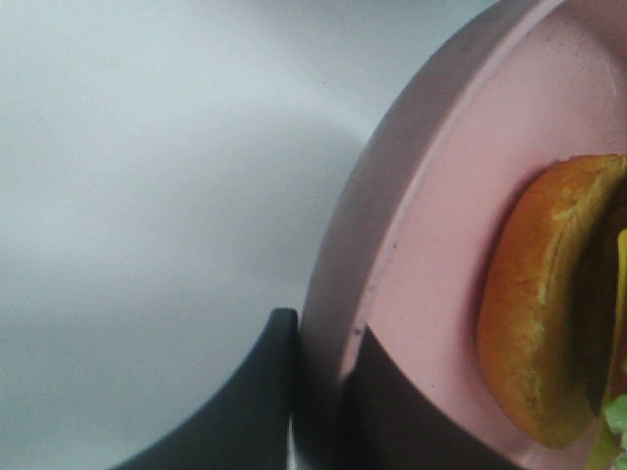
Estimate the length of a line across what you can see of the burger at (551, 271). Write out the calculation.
Actual size ≈ 9.1 cm
Endpoints: (551, 165), (551, 447)
Size in the image = 447 - 165 = 282 px
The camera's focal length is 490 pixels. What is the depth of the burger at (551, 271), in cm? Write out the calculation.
Depth = focal length × actual size / size in the image = 490 × 9.1 / 282 = 15.8 cm
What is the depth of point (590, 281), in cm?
15.3
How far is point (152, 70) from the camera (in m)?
0.216
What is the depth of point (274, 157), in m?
0.260
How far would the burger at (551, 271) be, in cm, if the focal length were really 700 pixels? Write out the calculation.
Depth = focal length × actual size / size in the image = 700 × 9.1 / 282 = 22.6 cm
